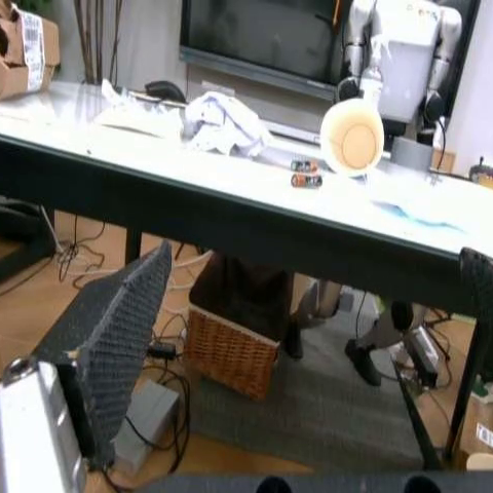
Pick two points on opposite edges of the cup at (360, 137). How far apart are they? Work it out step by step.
Real size ~ 9.0 cm
Opposite edges: (319, 137), (383, 137)
Apparent size = 383 - 319 = 64 px
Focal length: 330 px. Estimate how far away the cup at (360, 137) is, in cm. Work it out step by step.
Depth = focal length * real size / apparent size = 330 * 9.0 / 64 = 46.4 cm
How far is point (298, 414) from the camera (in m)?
1.08
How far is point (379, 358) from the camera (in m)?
1.45
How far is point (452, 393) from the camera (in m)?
1.57
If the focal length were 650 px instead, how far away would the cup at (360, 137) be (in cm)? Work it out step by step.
Depth = focal length * real size / apparent size = 650 * 9.0 / 64 = 91.4 cm
